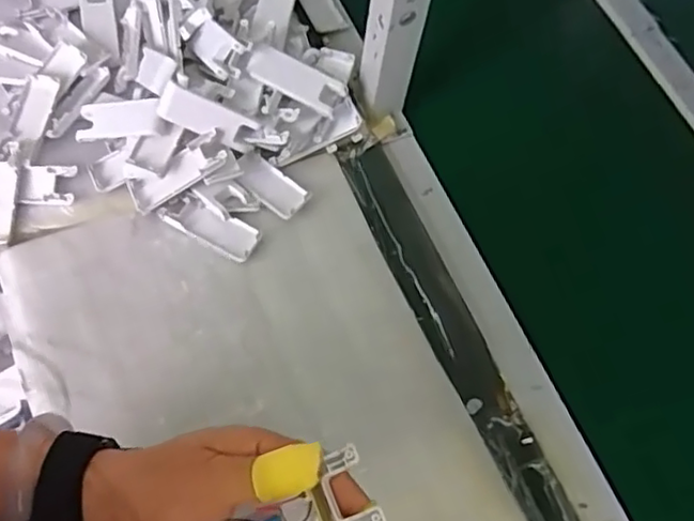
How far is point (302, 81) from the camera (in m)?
0.660
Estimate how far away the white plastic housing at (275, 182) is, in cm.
66.8
